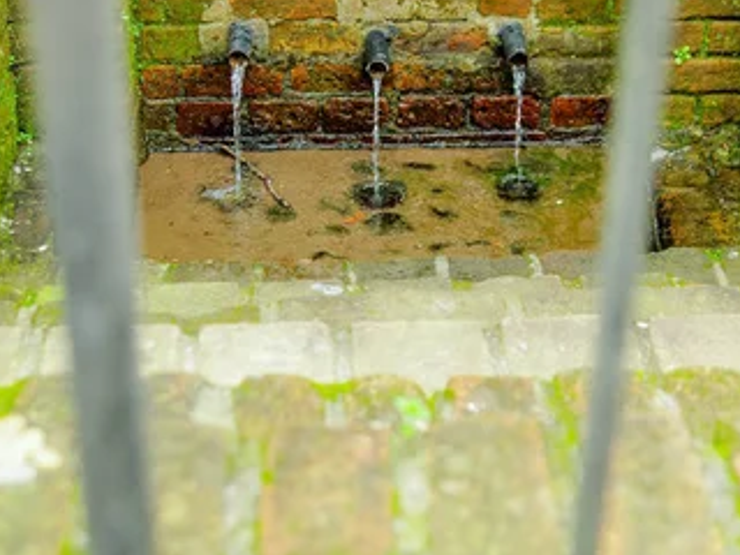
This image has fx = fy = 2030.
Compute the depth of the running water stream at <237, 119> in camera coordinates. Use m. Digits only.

3.86

